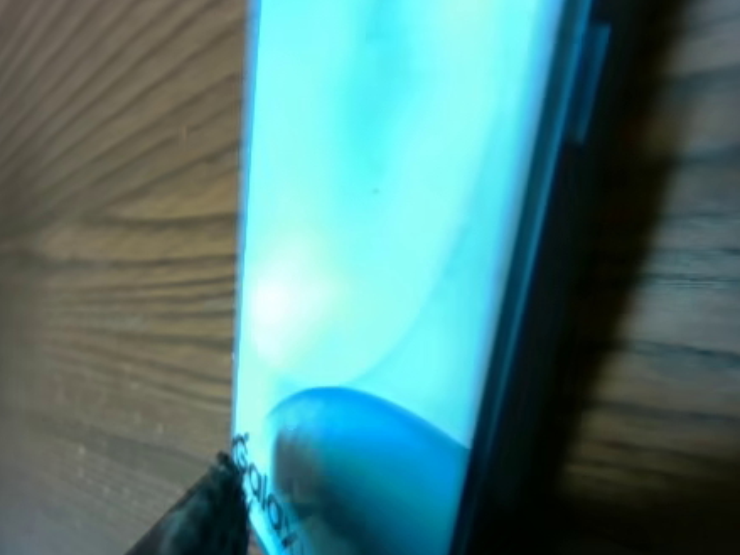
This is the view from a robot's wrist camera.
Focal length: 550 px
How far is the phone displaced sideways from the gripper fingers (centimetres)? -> Right 0.9 cm
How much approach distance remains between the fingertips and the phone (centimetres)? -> 0.8 cm
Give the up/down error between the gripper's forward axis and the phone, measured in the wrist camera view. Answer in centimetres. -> Up 6.5 cm
